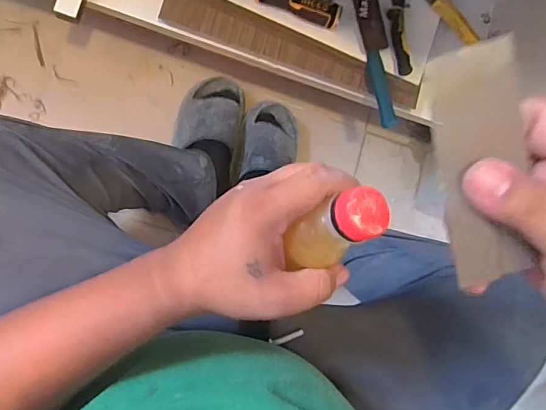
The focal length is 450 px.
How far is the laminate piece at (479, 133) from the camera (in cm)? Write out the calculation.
Endpoints: (463, 47), (488, 287)
True size ~ 11.5 cm
Apparent size = sqrt((488 - 463)**2 + (287 - 47)**2) = 241 px
Depth = focal length * true size / apparent size = 450 * 11.5 / 241 = 21.5 cm
